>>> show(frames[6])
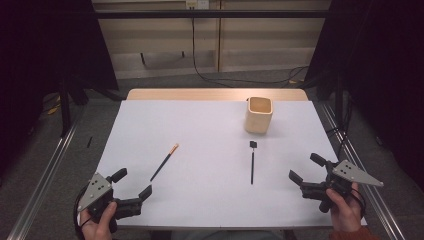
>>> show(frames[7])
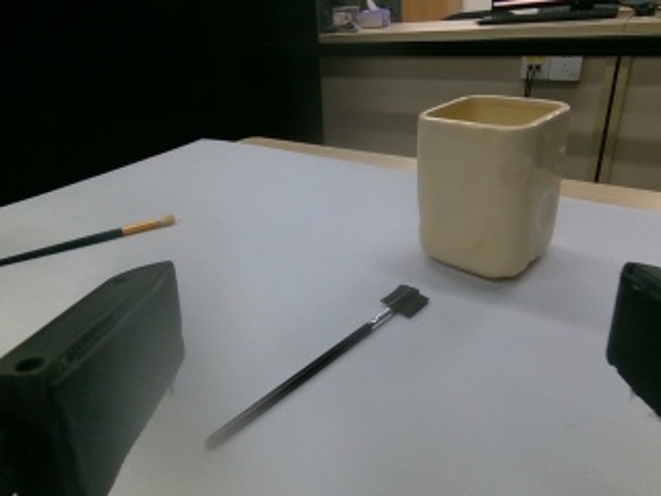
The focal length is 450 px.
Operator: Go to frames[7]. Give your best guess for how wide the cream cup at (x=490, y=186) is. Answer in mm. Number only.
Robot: 96
